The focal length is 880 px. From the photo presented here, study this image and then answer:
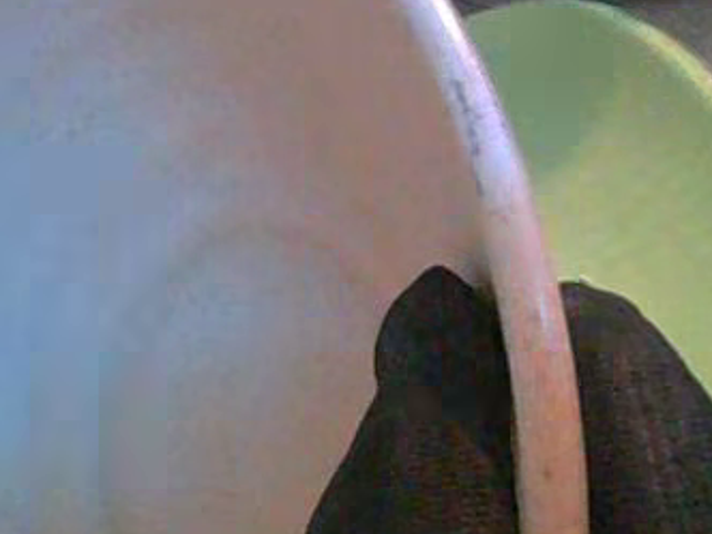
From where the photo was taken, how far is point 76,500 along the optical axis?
0.524 ft

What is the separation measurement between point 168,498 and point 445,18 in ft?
0.351

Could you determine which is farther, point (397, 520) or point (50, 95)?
point (50, 95)

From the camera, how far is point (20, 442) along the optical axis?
16.3cm

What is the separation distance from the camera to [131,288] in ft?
0.501

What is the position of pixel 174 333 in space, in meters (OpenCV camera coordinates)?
(-0.030, 0.011, 0.148)

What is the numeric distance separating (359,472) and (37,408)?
4.45 inches

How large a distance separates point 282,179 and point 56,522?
0.257ft

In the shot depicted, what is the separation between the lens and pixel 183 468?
0.484 feet

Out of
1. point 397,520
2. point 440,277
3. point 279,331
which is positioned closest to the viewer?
point 397,520

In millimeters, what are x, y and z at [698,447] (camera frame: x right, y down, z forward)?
(25, 13, 61)

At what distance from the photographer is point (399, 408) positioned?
6.8 cm

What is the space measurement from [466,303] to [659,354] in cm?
1.8

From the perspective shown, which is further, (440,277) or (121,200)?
(121,200)

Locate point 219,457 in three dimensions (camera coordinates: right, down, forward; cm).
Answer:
(-2.1, 3.1, 14.2)

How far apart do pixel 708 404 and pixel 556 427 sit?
13 millimetres

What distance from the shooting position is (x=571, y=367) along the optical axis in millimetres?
65

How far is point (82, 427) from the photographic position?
0.526ft

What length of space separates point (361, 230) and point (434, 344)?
47 mm

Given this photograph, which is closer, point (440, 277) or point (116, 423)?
point (440, 277)

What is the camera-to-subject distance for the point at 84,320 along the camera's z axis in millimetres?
159

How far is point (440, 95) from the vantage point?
2.74 inches

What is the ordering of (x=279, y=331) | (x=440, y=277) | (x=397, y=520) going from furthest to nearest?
(x=279, y=331) > (x=440, y=277) > (x=397, y=520)
